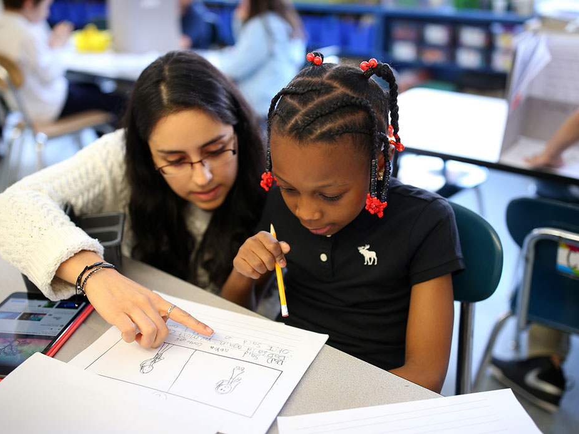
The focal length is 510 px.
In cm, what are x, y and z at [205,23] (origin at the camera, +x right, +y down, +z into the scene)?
(-69, -159, 422)

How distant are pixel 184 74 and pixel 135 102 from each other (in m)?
0.14

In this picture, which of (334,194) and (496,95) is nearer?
(334,194)

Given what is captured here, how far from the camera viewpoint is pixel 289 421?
0.69m

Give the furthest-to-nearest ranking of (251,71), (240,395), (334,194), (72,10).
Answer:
(72,10) → (251,71) → (334,194) → (240,395)

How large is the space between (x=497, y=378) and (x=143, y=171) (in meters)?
1.36

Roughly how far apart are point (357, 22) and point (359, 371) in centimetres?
408

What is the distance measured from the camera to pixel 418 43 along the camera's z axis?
4.19 metres

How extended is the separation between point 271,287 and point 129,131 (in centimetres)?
52

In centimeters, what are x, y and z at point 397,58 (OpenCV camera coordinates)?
(91, -134, 429)

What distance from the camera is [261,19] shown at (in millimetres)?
2916

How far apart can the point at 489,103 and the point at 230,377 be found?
1909 millimetres

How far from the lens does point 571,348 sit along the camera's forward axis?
189cm

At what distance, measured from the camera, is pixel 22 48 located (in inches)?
115

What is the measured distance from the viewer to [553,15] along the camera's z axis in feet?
6.94

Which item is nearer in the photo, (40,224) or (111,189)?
(40,224)

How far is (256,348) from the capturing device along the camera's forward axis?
82cm

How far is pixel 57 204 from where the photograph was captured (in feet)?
3.50

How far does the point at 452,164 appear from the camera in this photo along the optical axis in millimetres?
2312

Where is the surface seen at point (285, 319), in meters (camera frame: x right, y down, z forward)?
(-0.01, 0.24, 1.17)

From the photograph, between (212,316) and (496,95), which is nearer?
(212,316)

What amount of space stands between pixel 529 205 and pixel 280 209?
718mm

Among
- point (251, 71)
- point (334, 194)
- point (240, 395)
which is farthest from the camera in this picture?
point (251, 71)
